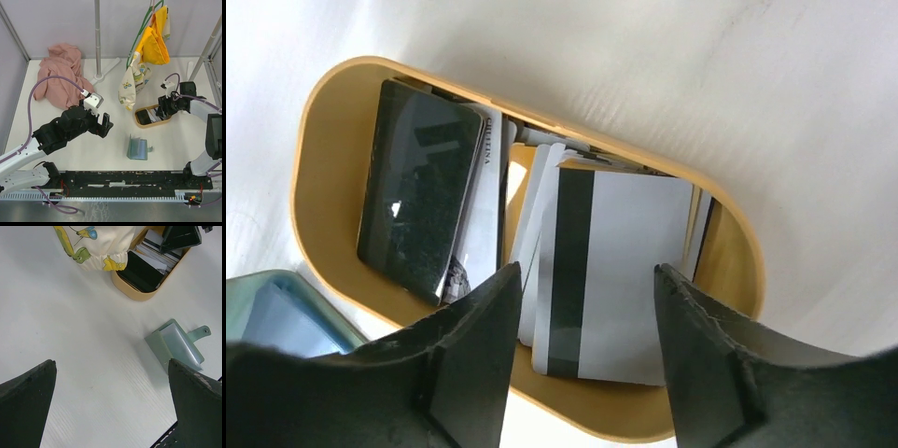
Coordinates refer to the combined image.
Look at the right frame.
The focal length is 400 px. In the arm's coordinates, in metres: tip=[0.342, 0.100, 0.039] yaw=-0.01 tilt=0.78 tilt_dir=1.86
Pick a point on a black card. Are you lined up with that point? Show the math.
Black card: at (417, 200)
Spot straight below the gripper: (590, 268)
Gap right in the picture ≈ -0.075 m
Gap up in the picture ≈ 0.023 m
Picture right, in the arm's axes = (cos(yaw), sin(yaw)) = (cos(-0.01), sin(-0.01)) = (1.000, -0.010)
Picture up, in the arm's axes = (-sin(yaw), cos(yaw)) = (0.010, 1.000)
Move = gap right × picture right + gap up × picture up = -0.075 × (1.000, -0.010) + 0.023 × (0.010, 1.000) = (-0.075, 0.024) m
Goal = tip + move = (0.342, 0.100) + (-0.075, 0.024) = (0.267, 0.124) m
Length of the move = √((-0.075)² + 0.024²) = 0.079 m
Lined up (within 0.02 m)? 0.079 ≥ 0.02, so no
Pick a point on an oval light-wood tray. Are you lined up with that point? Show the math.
Oval light-wood tray: at (319, 168)
Spot straight below the gripper: (590, 268)
Gap right in the picture ≈ -0.118 m
Gap up in the picture ≈ 0.037 m
Picture right, in the arm's axes = (cos(yaw), sin(yaw)) = (cos(-0.01), sin(-0.01)) = (1.000, -0.010)
Picture up, in the arm's axes = (-sin(yaw), cos(yaw)) = (0.010, 1.000)
Move = gap right × picture right + gap up × picture up = -0.118 × (1.000, -0.010) + 0.037 × (0.010, 1.000) = (-0.118, 0.038) m
Goal = tip + move = (0.342, 0.100) + (-0.118, 0.038) = (0.224, 0.138) m
Length of the move = √((-0.118)² + 0.038²) = 0.124 m
Lined up (within 0.02 m)? 0.124 ≥ 0.02, so no
